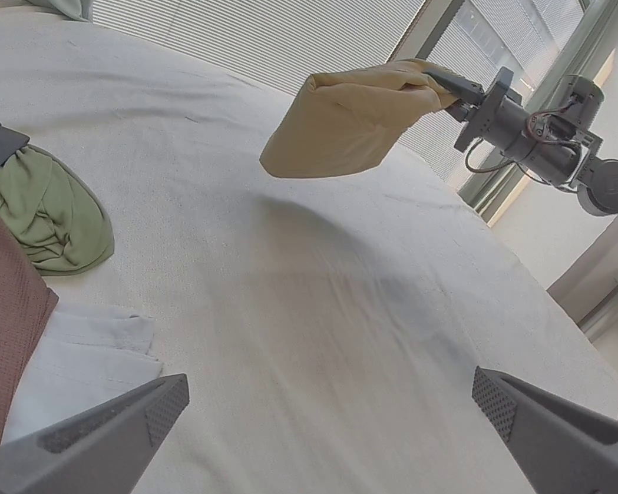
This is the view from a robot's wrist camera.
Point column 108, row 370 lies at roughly 18 cm from the camera.
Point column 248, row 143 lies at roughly 57 cm from the camera.
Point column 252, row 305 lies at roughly 30 cm from the camera.
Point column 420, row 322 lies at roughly 42 cm from the camera.
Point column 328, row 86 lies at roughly 27 cm from the camera.
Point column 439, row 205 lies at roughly 98 cm from the camera.
